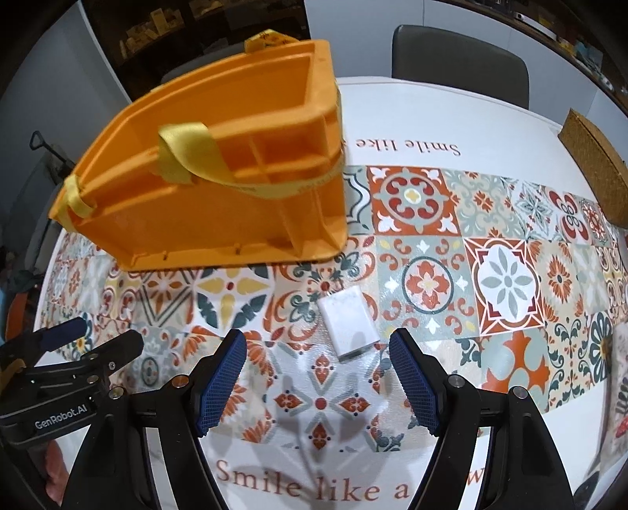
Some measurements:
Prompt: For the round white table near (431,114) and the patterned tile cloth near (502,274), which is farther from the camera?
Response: The round white table

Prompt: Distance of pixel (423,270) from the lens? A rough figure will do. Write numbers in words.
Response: Two hundred six millimetres

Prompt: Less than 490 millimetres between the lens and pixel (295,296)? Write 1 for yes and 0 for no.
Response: 1

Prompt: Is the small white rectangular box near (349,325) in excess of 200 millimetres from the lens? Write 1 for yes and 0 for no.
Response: 0

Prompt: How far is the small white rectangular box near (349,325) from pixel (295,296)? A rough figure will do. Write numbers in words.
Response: Sixty millimetres

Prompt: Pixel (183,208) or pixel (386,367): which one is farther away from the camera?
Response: Pixel (386,367)

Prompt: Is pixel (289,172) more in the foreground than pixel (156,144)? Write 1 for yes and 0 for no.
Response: 1

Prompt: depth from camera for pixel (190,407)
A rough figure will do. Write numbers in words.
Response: Sixty-five millimetres

